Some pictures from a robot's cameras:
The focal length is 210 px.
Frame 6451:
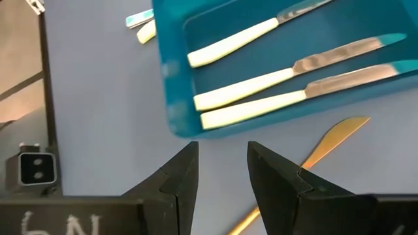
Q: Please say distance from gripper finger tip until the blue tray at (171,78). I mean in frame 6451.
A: Approx. 13.3 cm.
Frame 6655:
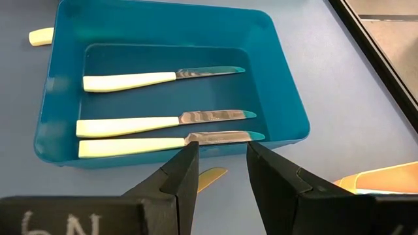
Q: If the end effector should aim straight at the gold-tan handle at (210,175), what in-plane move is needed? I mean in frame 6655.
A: Left by 0.8 cm; down by 9.8 cm.
